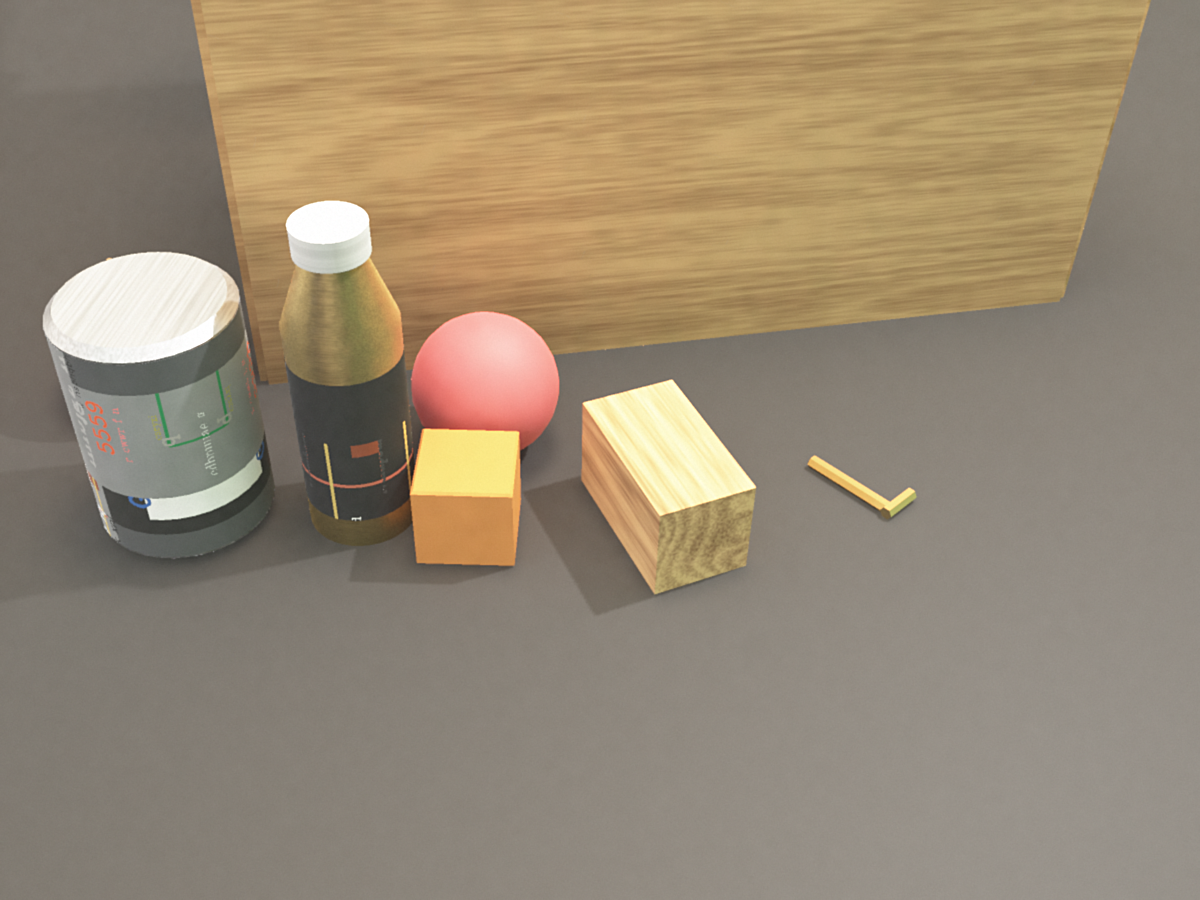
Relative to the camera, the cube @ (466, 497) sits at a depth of 538 mm.
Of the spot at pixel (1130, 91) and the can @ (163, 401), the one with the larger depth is the spot at pixel (1130, 91).
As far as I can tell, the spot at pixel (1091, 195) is 688 mm from the camera.
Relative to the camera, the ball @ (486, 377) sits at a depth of 571 mm.
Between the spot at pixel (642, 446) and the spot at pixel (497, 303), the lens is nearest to the spot at pixel (642, 446).
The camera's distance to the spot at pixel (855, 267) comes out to 683 mm.
